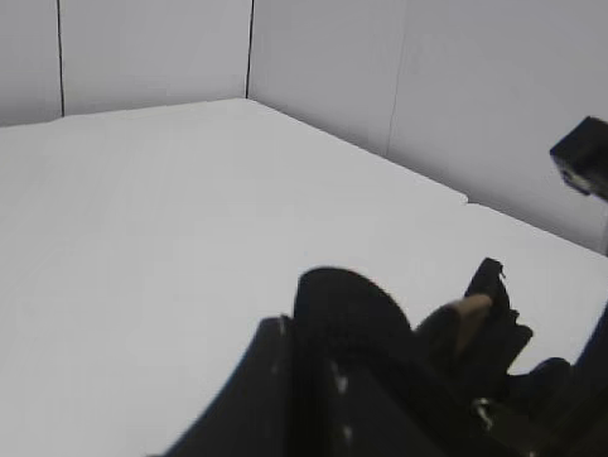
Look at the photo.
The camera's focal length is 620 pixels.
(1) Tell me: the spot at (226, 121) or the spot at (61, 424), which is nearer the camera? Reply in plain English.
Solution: Closer: the spot at (61, 424)
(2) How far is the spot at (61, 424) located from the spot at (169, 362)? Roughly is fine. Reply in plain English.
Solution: Best guess: 3 inches.
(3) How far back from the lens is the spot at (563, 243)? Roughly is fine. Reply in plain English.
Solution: Depth: 28 inches.
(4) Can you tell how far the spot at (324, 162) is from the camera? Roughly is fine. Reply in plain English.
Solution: Roughly 35 inches from the viewpoint.
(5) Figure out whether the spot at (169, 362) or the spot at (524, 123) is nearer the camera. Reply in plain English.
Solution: The closer one is the spot at (169, 362).
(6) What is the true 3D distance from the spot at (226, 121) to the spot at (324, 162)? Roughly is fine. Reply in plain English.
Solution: roughly 9 inches
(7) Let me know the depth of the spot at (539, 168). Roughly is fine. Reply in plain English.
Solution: Roughly 30 inches from the viewpoint.
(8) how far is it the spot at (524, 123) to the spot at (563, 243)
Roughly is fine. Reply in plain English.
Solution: About 6 inches, straight-line.
